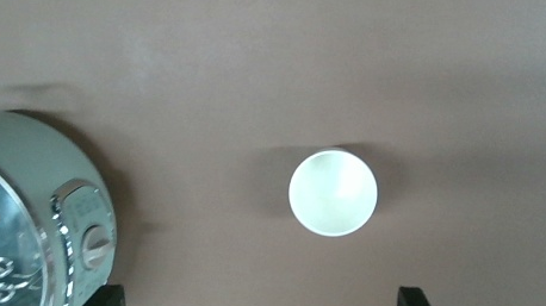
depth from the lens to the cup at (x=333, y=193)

41.6 centimeters

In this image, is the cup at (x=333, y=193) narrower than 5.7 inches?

yes

